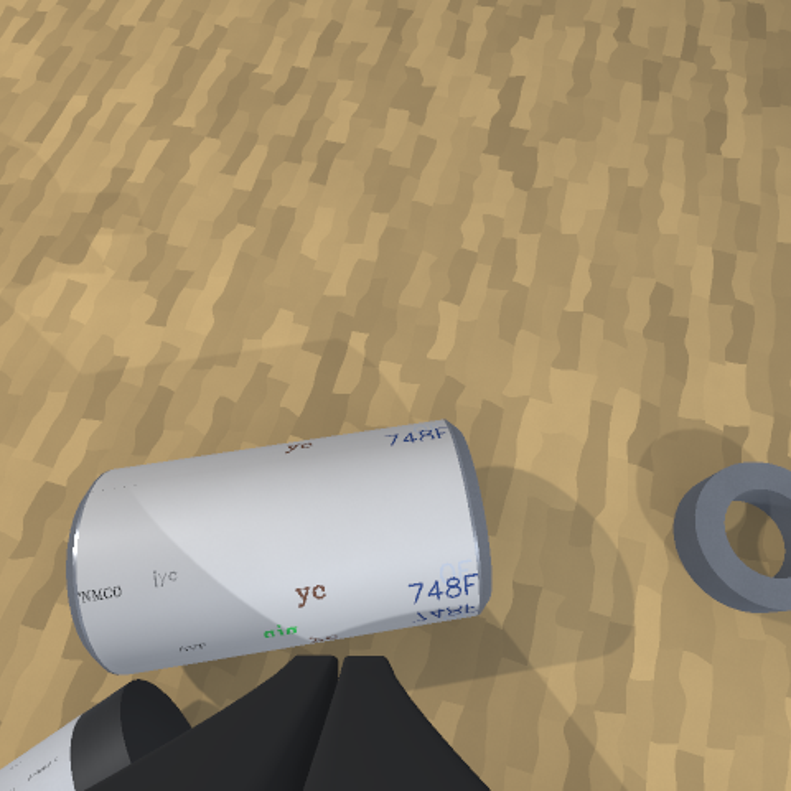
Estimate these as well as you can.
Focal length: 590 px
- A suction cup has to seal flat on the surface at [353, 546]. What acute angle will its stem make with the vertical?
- 19 degrees.
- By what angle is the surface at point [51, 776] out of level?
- 30 degrees.
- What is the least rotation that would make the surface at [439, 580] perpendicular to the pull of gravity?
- 44 degrees.
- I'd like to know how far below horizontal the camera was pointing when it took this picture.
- 67 degrees.
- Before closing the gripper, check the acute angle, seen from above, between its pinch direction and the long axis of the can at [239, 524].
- 9 degrees.
